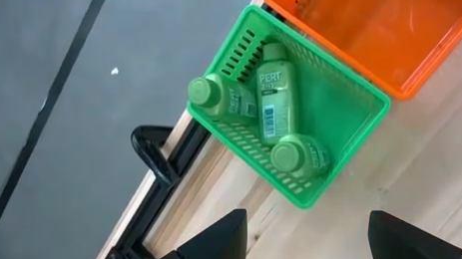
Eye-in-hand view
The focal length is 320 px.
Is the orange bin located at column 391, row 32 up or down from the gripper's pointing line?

Move the gripper up.

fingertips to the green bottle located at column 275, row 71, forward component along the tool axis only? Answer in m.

0.221 meters.

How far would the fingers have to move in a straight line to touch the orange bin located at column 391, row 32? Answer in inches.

The orange bin located at column 391, row 32 is 9.8 inches away.

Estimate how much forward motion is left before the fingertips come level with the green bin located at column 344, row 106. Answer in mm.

214 millimeters more.

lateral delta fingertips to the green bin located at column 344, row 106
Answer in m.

0.051 meters to the right, roughly.

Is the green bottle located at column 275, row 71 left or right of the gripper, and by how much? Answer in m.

It's 0.014 meters to the left.

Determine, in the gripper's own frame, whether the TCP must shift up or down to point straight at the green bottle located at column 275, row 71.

The gripper should go up.

